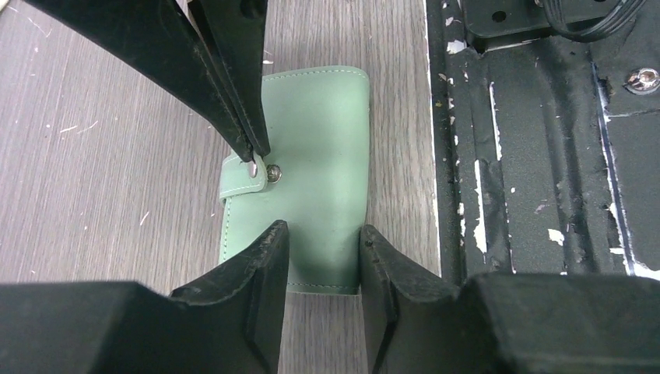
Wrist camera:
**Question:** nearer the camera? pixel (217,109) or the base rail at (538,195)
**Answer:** Pixel (217,109)

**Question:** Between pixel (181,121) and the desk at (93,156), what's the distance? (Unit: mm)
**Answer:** 77 mm

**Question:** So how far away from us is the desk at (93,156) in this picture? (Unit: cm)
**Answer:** 23.9 cm

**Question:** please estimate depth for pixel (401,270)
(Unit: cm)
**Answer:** 8.8 cm

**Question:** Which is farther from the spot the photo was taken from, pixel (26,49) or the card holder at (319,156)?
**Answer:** Pixel (26,49)

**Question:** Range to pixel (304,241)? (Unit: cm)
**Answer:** 14.3 cm

